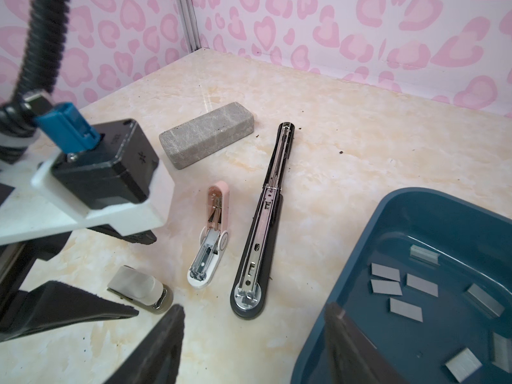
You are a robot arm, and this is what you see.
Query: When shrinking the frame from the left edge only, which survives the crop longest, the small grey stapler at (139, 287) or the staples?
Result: the staples
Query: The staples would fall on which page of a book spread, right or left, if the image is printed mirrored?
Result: left
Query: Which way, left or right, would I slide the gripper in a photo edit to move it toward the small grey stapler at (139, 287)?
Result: left
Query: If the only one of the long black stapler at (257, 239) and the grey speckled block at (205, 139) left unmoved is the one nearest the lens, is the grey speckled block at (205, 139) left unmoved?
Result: no
